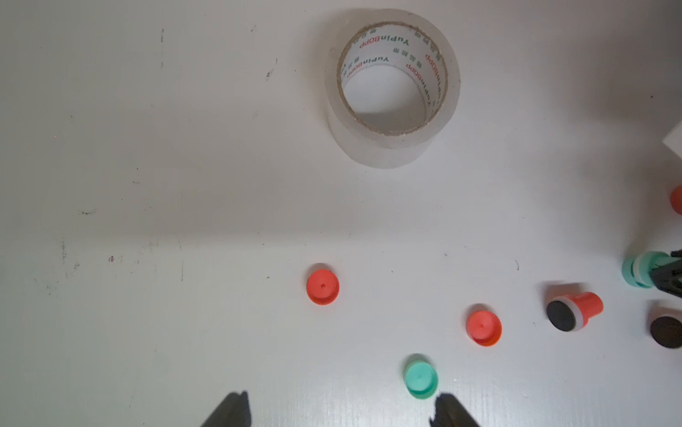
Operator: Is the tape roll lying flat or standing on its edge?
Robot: Lying flat
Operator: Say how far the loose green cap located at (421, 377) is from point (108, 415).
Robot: 9.7 inches
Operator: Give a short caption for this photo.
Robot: Tape roll and small colourful caps on a white surface
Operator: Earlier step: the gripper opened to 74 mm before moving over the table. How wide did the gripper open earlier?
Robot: The gripper opened to 74 mm.
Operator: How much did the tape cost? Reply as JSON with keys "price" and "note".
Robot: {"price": null, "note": "The photo can't show what the tape cost."}
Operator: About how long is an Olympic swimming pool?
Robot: An Olympic swimming pool is 50 metres long.
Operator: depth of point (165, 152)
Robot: 10.2 inches
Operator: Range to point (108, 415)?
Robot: 9.0 inches
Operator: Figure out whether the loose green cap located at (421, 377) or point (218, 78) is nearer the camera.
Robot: the loose green cap located at (421, 377)
